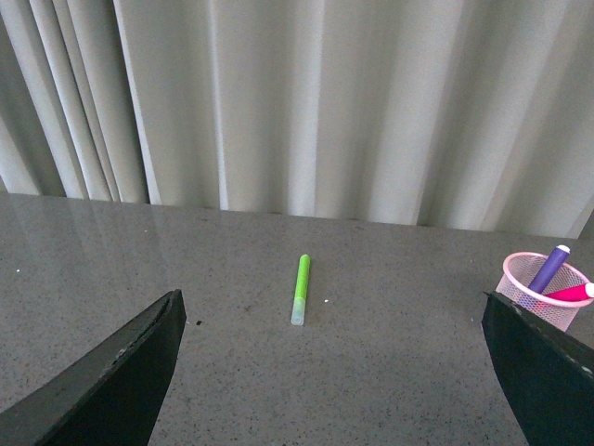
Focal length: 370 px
Guess how far the spot at pixel [277, 340] is from the lens.
About 43.4 cm
Depth-wise, which is further back, the spot at pixel [201, 163] or the spot at pixel [304, 332]?
The spot at pixel [201, 163]
Which is farther out, the spot at pixel [516, 350] or the spot at pixel [581, 182]?
The spot at pixel [581, 182]
